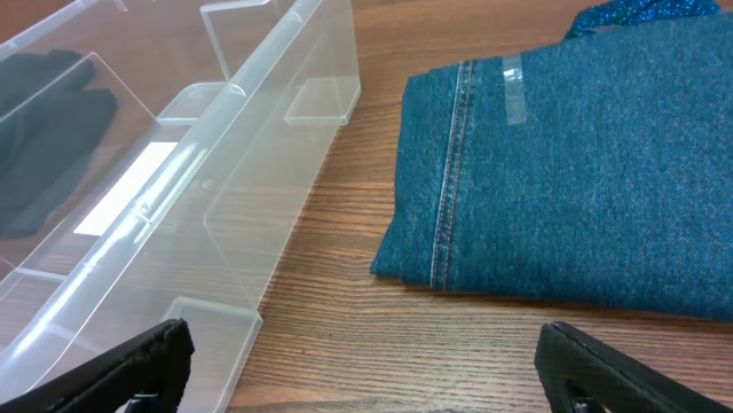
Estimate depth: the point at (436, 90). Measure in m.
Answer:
0.281 m.
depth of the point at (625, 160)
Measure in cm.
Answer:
20.5 cm.
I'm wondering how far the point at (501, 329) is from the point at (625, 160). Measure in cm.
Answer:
11.8 cm.
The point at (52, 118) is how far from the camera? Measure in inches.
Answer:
13.2 in.
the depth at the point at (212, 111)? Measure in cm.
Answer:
15.4 cm.
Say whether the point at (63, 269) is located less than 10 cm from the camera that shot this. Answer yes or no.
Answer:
No.
